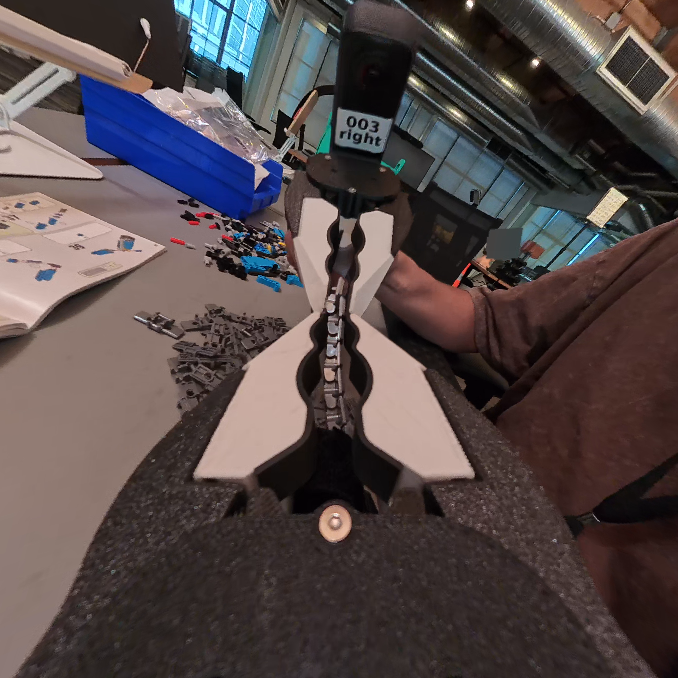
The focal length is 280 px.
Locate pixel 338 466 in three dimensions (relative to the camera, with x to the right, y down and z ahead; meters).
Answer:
(0.000, 0.046, 0.104)

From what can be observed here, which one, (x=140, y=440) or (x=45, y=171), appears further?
(x=45, y=171)

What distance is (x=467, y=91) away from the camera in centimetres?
457.2

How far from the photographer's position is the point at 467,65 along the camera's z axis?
4.035 meters

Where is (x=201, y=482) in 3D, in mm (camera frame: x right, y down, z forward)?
(-30, 31, 62)

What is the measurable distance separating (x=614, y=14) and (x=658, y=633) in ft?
16.255

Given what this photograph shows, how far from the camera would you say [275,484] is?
6.7 centimetres

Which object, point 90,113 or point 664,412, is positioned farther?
point 90,113

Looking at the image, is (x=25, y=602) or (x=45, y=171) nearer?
(x=25, y=602)

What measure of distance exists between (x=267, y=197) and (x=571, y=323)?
1.840 feet

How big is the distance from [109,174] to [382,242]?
1.538 feet

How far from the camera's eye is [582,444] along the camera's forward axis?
0.307m

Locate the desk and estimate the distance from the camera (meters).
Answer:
(91, 403), 0.169 meters

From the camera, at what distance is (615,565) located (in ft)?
0.807

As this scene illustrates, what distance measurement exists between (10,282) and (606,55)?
434.5cm

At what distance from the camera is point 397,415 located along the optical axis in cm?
7.8

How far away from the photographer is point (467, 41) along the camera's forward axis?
3.864m

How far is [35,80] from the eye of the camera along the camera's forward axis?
331 millimetres
